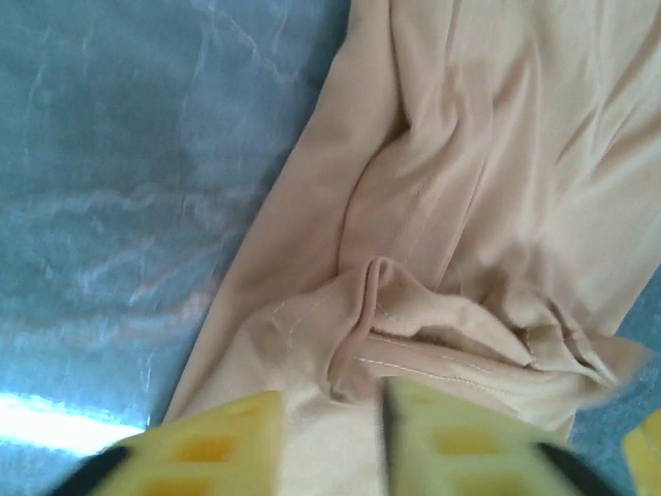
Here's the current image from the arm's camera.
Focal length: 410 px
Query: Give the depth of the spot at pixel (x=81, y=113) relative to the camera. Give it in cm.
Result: 10 cm
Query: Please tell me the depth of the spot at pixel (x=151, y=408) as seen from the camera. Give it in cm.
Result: 13 cm
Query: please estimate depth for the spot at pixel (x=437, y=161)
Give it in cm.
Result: 13 cm
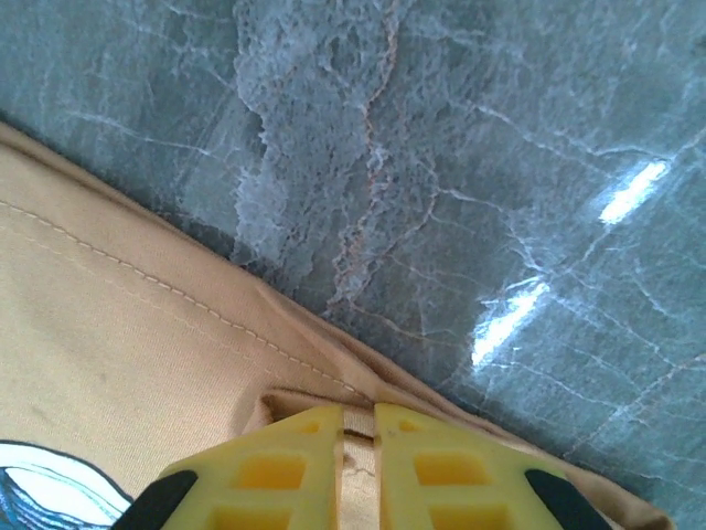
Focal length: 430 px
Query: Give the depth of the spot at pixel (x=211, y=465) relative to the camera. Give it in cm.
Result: 7 cm
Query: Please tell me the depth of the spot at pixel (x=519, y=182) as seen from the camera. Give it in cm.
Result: 8 cm
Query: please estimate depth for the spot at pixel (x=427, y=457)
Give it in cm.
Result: 7 cm
